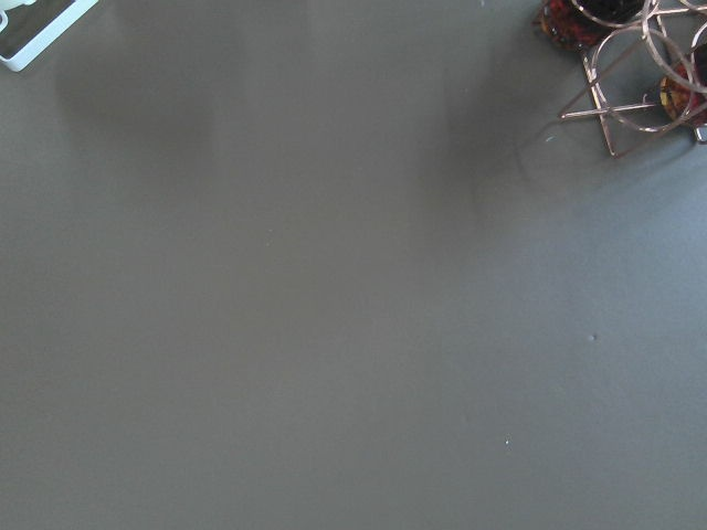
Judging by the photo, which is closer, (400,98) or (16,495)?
(16,495)

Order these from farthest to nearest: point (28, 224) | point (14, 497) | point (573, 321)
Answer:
point (573, 321)
point (28, 224)
point (14, 497)

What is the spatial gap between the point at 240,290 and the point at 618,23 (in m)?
0.358

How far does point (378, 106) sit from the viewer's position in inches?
16.54

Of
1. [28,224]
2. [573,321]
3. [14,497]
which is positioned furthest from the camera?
[573,321]

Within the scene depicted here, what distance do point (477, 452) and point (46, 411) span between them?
11.93 inches

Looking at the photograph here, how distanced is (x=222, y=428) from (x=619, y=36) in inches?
18.62

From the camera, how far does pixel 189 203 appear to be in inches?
15.18

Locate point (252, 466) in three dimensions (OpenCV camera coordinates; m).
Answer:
(-0.071, 0.138, 0.357)

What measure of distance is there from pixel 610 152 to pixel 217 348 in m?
0.361

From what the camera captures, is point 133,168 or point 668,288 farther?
point 668,288

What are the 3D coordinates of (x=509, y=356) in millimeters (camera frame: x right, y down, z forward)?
(120, 68, 395)

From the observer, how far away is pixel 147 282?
37.1cm

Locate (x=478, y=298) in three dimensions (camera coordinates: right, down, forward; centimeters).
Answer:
(9.7, 2.4, 40.0)

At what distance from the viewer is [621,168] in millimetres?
438

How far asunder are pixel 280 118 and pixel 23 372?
0.851 ft

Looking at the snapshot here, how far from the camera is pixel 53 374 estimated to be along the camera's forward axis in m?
0.352

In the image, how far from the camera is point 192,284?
0.375m

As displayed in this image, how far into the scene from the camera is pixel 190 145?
1.293ft

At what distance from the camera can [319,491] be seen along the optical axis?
0.359 metres

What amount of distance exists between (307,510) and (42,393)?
19.8 cm

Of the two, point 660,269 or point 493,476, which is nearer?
point 493,476

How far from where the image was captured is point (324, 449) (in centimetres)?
36.5
